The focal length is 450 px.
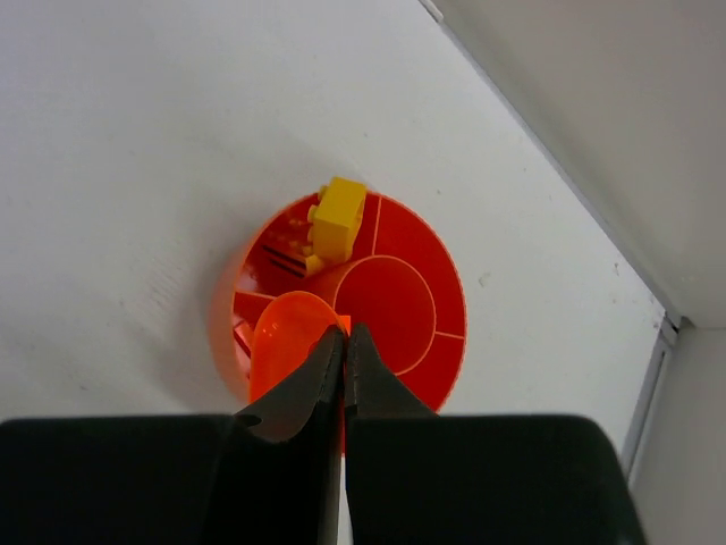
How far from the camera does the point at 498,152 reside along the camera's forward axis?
462mm

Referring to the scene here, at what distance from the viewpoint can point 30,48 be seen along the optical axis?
0.887 ft

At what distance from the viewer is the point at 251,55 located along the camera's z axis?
342 mm

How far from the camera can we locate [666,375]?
58.6 centimetres

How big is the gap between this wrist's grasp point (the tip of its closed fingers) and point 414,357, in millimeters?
96

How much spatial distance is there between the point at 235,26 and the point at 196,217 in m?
0.15

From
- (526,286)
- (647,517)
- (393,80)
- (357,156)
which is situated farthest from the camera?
(647,517)

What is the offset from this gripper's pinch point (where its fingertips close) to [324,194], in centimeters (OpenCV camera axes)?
(-1.5, -6.1, 8.1)

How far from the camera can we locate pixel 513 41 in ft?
1.49

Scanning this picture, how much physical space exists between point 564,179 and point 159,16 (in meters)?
0.43

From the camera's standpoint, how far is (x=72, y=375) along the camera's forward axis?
0.26 metres

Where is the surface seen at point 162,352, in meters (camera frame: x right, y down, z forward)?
(-0.128, 0.049, 0.283)

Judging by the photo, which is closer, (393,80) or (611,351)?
(393,80)

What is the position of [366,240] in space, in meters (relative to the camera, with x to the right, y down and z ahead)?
(0.001, -0.021, 0.260)

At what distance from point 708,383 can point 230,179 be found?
0.62 meters

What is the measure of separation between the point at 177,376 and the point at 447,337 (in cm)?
17.3

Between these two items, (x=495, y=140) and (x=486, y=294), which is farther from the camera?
(x=495, y=140)

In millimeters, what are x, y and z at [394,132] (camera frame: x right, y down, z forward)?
(26, -128, 398)

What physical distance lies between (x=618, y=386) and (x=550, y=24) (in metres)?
0.39

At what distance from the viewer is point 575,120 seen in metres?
0.48

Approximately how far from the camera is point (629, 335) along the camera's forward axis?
529mm

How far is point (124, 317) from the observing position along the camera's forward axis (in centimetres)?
27.5

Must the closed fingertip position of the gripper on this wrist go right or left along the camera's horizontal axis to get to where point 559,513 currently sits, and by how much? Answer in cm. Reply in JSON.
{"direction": "right", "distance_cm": 1.8}

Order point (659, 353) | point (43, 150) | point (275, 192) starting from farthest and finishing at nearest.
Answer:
point (659, 353) > point (275, 192) > point (43, 150)

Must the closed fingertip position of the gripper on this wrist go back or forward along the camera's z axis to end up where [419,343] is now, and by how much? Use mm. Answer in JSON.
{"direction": "forward", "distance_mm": 94}

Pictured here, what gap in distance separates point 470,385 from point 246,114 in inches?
11.50

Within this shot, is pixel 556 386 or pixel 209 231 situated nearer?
pixel 209 231
